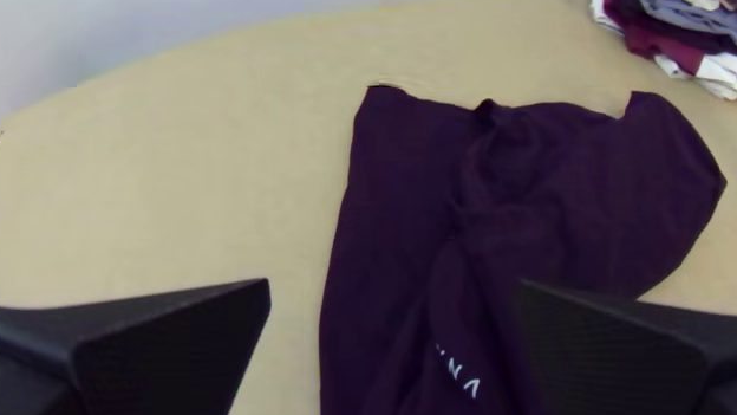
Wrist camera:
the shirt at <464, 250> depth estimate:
26.4 cm
